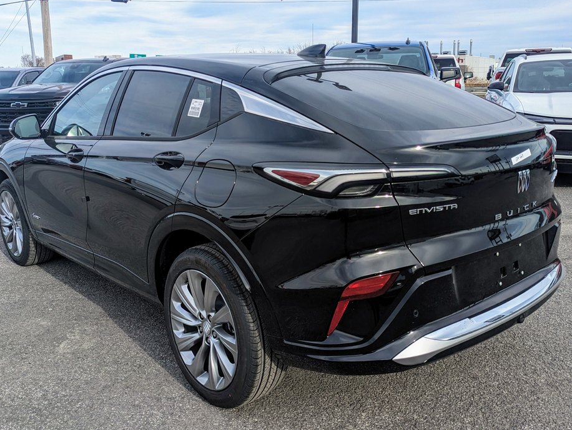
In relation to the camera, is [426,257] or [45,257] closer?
[426,257]

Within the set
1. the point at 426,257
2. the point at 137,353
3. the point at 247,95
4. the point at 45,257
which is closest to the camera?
the point at 426,257

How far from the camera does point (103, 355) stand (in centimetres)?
348

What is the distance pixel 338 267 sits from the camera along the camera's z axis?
7.60 feet

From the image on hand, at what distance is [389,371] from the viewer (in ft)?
7.89

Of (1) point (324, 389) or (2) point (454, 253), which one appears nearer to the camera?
(2) point (454, 253)

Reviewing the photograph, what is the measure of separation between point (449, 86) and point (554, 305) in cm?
166

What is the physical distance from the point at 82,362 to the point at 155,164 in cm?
127

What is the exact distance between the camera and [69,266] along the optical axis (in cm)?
515

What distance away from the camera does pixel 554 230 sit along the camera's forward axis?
307 centimetres

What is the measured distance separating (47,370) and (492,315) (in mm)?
2421

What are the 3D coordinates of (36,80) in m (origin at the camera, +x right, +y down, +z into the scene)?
(-5.41, -2.91, 12.62)

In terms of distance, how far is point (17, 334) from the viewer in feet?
12.4

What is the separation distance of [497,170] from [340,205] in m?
0.79

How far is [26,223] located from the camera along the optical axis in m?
4.83

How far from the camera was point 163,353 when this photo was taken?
11.4 feet

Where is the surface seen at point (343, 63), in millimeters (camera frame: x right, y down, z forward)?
(334, -877, 3391)

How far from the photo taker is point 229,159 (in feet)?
8.79

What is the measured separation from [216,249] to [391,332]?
0.90 meters

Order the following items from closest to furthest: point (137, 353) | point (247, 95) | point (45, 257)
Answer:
point (247, 95) < point (137, 353) < point (45, 257)

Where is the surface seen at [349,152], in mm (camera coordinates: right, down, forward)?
(257, -255, 2377)

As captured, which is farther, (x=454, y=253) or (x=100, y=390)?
(x=100, y=390)

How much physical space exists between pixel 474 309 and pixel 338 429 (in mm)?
834
